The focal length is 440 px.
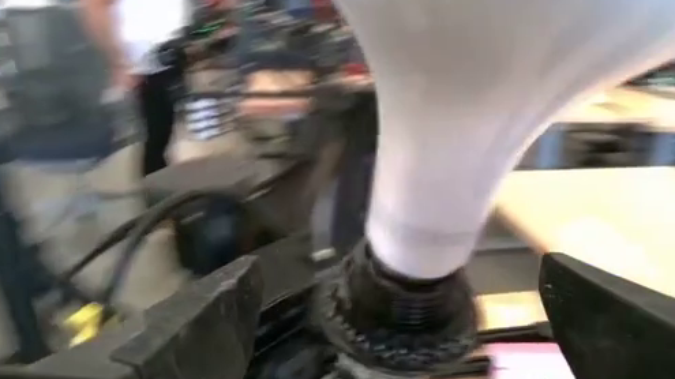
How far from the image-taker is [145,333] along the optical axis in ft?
0.216

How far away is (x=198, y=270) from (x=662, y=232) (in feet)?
3.164

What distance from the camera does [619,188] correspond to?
3.515 feet

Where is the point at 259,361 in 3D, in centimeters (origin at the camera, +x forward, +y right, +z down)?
(19.9, -3.5, 7.8)

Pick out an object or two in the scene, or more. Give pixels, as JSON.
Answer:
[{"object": "black socket", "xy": [397, 318]}]

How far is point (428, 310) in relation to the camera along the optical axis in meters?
0.176

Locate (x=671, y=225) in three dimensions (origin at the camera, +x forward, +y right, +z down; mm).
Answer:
(883, 706, 76)

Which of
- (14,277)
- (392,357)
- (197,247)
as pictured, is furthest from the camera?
(14,277)

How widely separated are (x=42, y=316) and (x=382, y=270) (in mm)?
478

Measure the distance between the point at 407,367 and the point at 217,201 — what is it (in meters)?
0.124

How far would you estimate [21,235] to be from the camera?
1.519ft

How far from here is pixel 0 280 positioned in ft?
1.528

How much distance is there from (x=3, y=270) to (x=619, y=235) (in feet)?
3.246

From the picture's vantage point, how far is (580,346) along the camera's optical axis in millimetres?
88

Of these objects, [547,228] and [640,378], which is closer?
[640,378]

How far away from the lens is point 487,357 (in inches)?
24.38

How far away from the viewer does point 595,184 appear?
3.618 feet

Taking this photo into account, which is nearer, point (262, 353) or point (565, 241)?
point (262, 353)
